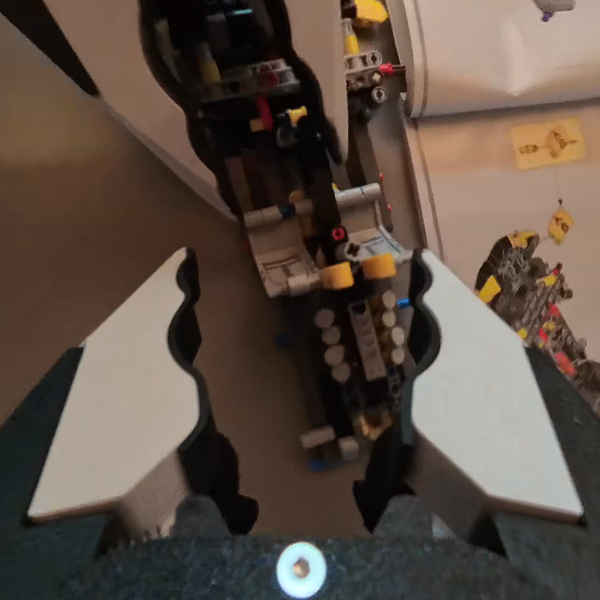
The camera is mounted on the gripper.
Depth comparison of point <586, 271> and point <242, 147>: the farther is point <586, 271>.
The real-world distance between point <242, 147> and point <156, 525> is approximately 0.157 m.
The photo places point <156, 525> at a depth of 0.069 m.
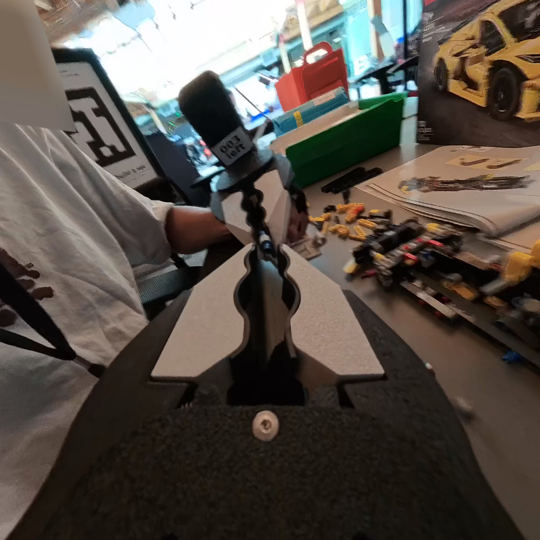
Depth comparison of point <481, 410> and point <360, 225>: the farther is point <360, 225>.
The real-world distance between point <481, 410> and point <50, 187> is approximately 0.467 m.
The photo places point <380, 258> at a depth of 0.231 m.
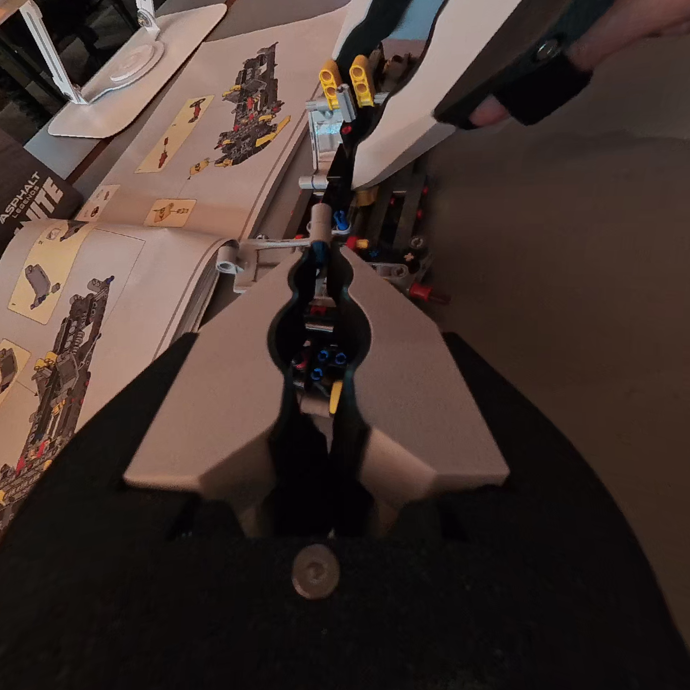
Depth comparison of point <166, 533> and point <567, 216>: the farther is point <567, 216>.
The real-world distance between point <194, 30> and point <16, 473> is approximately 0.474 m.
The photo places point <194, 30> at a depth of 0.401 m.
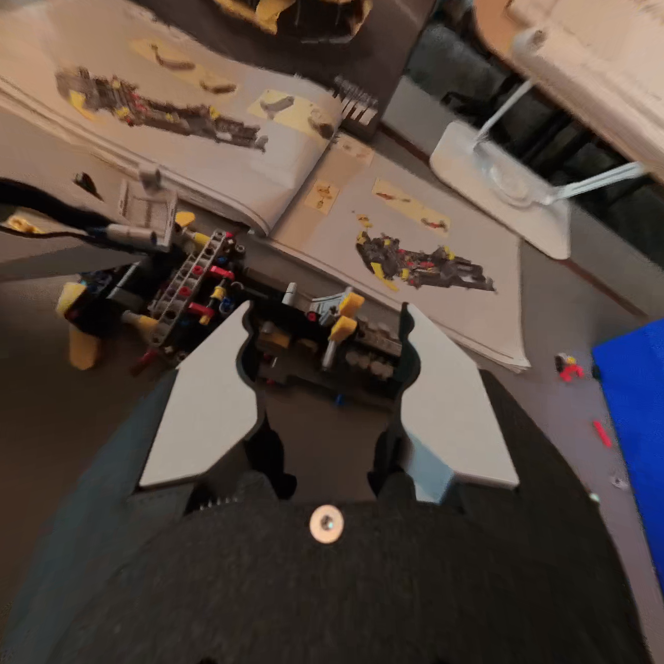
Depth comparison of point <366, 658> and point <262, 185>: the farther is point <262, 185>.
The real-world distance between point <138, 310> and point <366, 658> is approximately 0.169 m.
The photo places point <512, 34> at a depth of 0.240 m.
